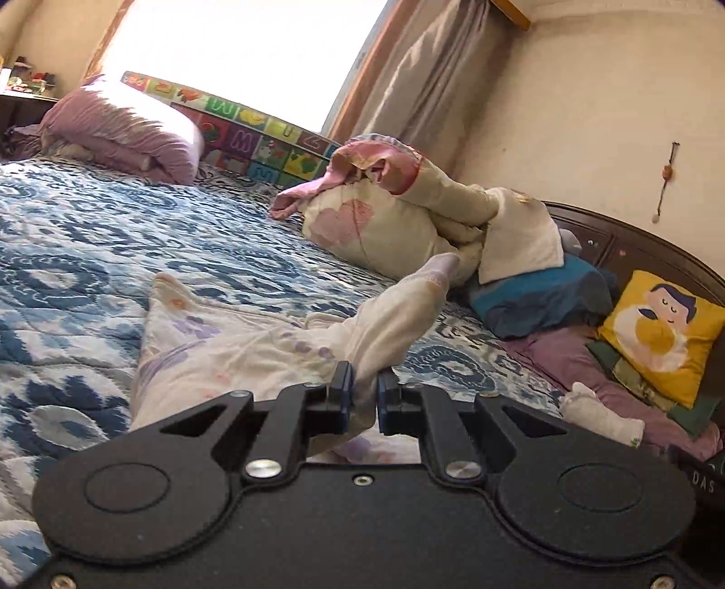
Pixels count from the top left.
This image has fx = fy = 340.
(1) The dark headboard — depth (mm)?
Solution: 913
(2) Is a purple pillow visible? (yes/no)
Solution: Yes
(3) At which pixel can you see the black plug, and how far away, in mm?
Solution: Black plug not visible
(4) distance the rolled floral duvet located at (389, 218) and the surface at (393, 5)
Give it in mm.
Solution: 1647
